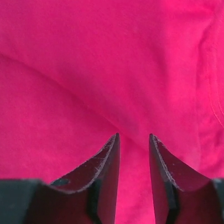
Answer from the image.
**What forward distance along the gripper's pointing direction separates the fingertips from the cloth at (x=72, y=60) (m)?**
~0.054 m.

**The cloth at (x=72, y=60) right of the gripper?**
No.

